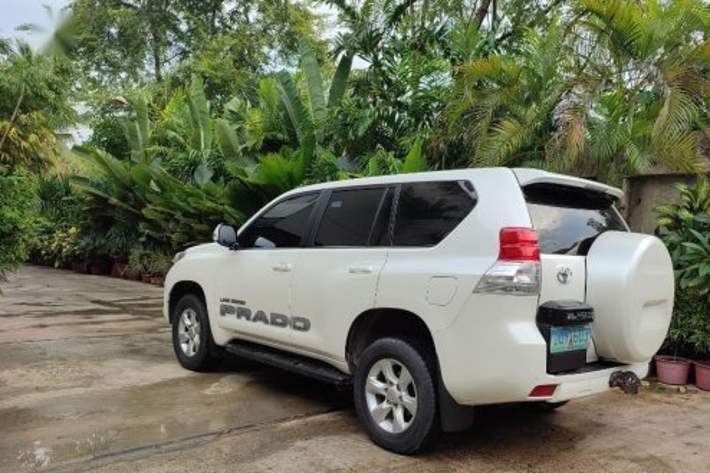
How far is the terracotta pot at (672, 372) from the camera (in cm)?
590.6
